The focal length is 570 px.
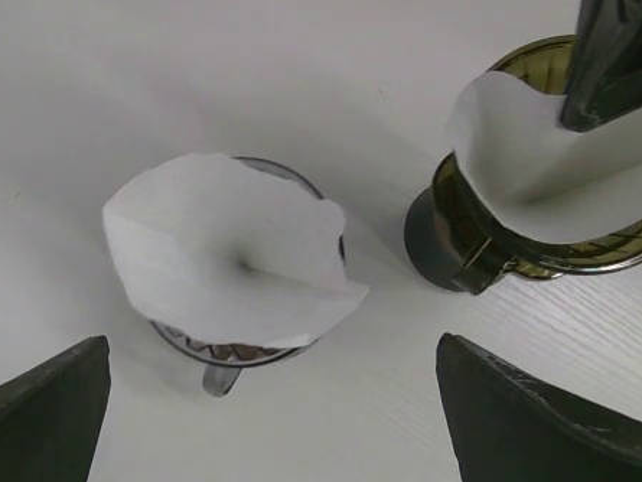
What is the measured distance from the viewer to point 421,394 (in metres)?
0.434

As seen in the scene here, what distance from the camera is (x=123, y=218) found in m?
0.276

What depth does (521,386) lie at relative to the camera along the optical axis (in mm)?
106

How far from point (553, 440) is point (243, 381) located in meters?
0.370

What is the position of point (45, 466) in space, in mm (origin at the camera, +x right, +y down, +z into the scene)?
(-53, 43, 102)

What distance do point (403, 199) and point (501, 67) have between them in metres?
0.203

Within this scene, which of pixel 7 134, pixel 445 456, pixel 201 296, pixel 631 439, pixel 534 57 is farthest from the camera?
pixel 7 134

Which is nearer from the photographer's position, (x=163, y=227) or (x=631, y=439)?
(x=631, y=439)

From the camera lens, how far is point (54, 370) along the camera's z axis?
112 mm

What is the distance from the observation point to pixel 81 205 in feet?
1.507

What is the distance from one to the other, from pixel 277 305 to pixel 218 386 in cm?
12.8

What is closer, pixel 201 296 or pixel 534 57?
pixel 534 57

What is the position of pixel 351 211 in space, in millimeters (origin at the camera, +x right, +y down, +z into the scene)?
(24, -23, 459)

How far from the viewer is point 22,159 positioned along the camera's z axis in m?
0.466

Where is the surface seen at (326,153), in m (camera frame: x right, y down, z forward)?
(0.004, -0.071, 0.468)

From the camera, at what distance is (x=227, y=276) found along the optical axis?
33.0 centimetres

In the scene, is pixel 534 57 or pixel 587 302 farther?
pixel 587 302

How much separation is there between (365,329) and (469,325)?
0.264 ft

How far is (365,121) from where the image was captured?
1.551ft

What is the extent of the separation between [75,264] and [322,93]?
0.815 ft

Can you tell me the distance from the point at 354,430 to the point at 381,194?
7.40 inches

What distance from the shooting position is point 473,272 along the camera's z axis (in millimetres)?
262

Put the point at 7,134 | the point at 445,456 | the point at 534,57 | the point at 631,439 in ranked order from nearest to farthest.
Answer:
the point at 631,439 → the point at 534,57 → the point at 445,456 → the point at 7,134
